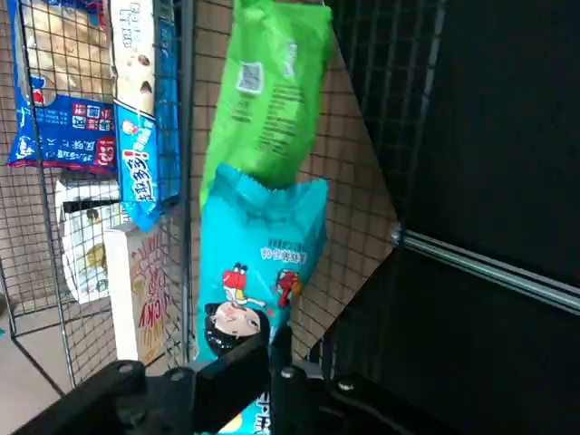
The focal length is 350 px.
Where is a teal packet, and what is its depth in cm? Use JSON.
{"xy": [263, 235], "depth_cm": 14.8}
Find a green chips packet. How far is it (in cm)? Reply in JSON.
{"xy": [281, 47], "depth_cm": 16.9}
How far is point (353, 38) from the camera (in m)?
0.66
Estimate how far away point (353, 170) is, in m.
0.81
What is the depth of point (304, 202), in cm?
15.4
